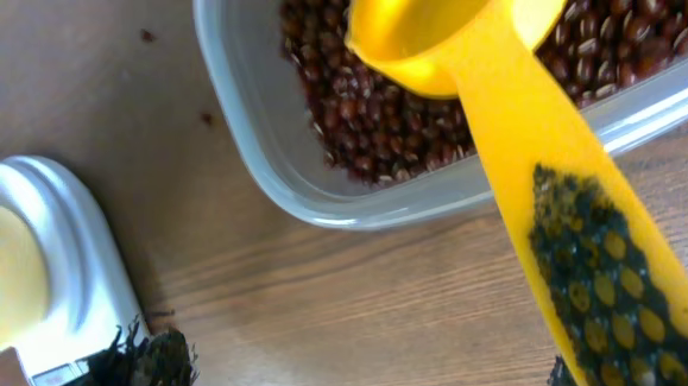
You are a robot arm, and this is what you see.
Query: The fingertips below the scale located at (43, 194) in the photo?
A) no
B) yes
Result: B
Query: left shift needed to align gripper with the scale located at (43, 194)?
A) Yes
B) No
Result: A
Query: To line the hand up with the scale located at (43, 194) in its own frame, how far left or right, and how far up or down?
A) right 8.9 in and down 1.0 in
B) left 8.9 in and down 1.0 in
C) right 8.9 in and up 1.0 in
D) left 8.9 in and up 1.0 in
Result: B
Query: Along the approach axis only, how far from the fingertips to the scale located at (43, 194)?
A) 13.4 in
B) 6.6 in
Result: B
